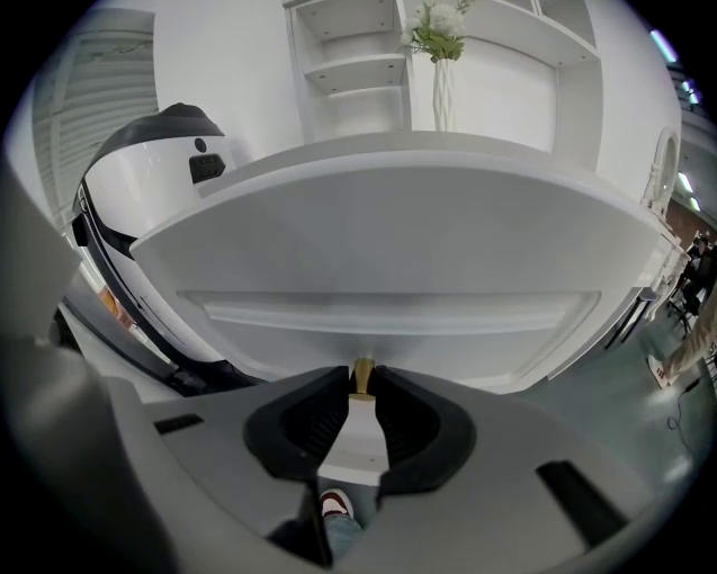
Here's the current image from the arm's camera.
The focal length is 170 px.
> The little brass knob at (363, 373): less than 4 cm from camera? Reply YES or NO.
NO
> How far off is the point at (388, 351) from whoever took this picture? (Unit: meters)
Roughly 0.103 m
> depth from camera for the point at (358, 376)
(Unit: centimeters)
Roughly 10.3 cm
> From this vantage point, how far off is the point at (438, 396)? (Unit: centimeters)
Roughly 6.4 cm
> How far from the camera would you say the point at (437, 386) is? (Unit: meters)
Roughly 0.073 m
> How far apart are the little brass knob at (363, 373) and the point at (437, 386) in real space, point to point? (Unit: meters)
Roughly 0.048 m
